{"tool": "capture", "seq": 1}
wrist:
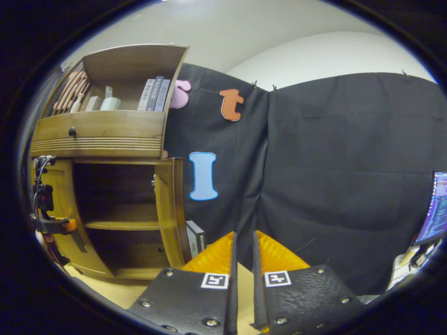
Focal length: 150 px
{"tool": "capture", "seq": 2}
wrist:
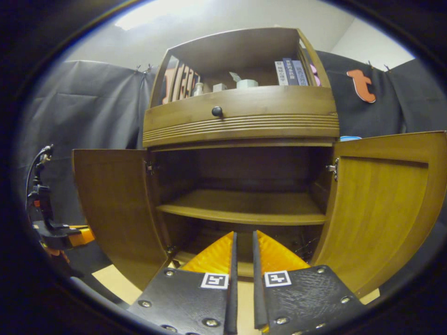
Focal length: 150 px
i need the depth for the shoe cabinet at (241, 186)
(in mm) 680
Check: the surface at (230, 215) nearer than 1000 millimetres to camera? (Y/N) Y
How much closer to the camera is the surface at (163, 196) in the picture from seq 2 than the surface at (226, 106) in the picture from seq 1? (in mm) 419
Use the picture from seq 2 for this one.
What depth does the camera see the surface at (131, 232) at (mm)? 351
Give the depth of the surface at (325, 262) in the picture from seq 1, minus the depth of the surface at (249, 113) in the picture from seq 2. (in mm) 197
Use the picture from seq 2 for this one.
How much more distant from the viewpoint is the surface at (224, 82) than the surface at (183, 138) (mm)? 336
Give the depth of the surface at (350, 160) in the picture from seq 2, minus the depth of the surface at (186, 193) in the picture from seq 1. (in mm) -593
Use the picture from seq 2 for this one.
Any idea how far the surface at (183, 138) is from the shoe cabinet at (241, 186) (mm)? 410
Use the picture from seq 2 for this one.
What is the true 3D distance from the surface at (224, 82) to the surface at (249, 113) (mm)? 565
